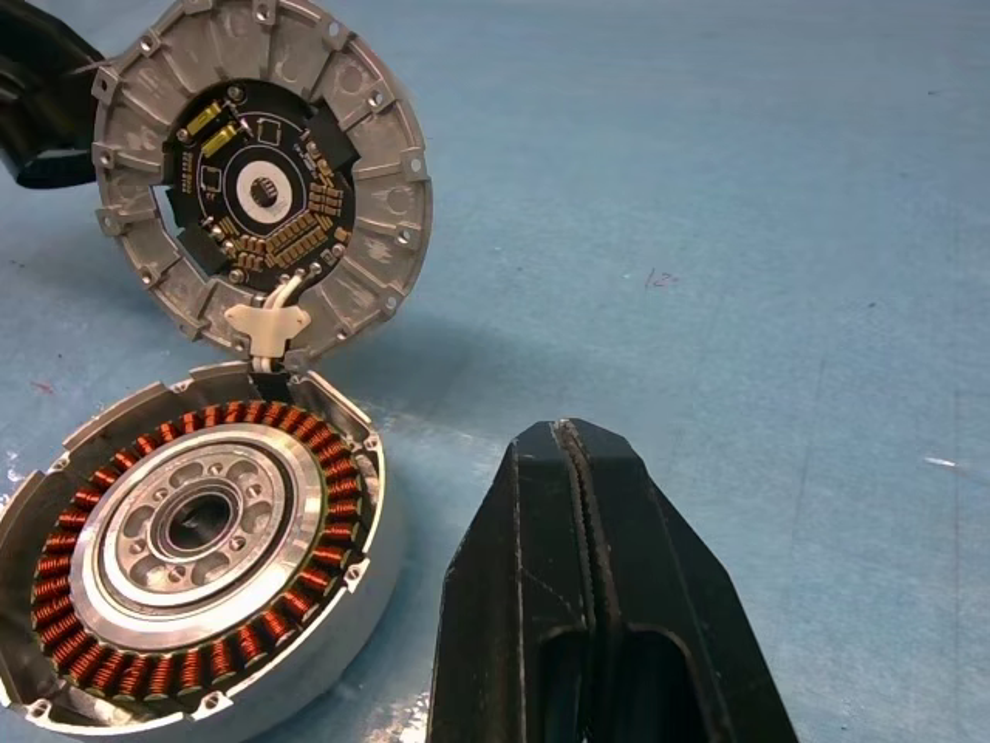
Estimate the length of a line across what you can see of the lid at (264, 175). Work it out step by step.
Actual span ≈ 9.2 cm
Edges: (145, 32), (385, 320)
Apparent span = sqrt((385 - 145)^2 + (320 - 32)^2) = 375 px
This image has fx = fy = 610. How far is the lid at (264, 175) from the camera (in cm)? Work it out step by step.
Depth = focal length * actual span / apparent span = 610 * 9.2 / 375 = 15.0 cm
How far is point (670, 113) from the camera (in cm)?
30.0
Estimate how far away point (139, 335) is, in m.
0.239
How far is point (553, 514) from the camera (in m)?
0.073
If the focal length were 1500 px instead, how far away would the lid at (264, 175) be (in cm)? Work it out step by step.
Depth = focal length * actual span / apparent span = 1500 * 9.2 / 375 = 36.8 cm
